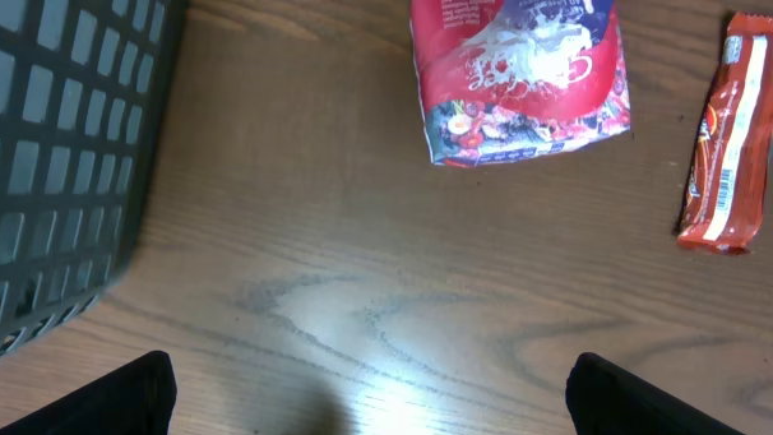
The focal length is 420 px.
1. Check the distance from my fingertips to the orange-red packet. Use millimetres.
347 millimeters
2. Ignoring left-right and up-down, how far ahead of the fingers along the approach axis is the red-and-purple glossy snack pouch near (522,64), in millimetres?
212 millimeters
3. The red-and-purple glossy snack pouch near (522,64) relative to the end effector axis, up/down, as seen from the wrist camera, in millimetres?
52 millimeters up
4. Sideways distance, fingertips to the red-and-purple glossy snack pouch near (522,64), in millimetres?
99 millimeters to the right
